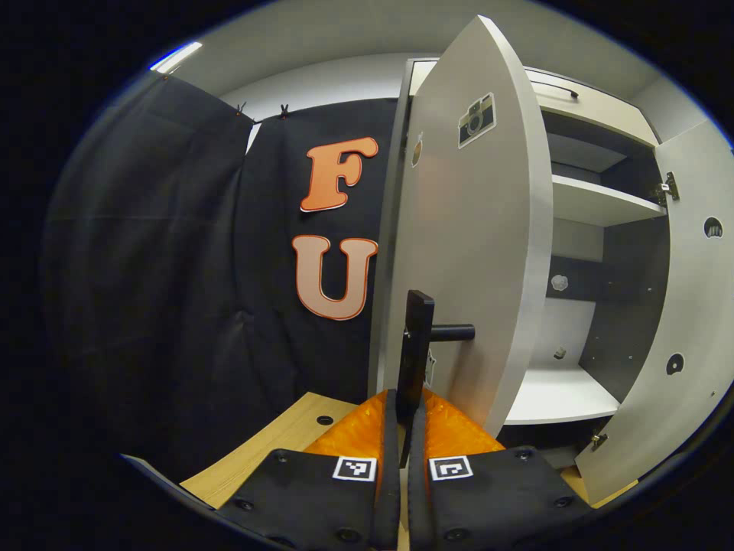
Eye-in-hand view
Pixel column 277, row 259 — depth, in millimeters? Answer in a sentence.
In this image, the depth of pixel column 277, row 259 is roughly 759 millimeters.
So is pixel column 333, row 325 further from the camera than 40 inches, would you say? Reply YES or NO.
NO
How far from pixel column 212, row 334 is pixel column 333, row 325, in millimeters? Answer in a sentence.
Between pixel column 333, row 325 and pixel column 212, row 334, the distance is 483 millimeters.
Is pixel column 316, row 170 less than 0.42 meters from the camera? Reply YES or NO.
NO
